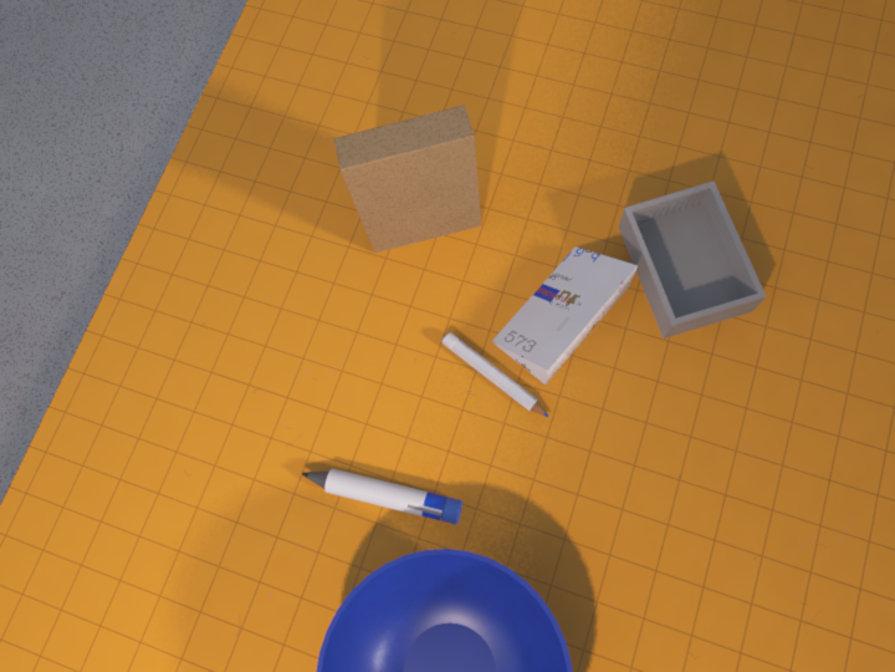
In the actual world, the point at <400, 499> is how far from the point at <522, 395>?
112 millimeters

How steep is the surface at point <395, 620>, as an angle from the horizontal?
41 degrees

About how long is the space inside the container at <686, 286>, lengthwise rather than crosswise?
86 millimeters

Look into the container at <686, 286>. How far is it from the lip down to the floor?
28 millimeters

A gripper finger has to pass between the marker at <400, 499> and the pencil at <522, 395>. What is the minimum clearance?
79 millimeters

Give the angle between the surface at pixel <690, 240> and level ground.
0 degrees

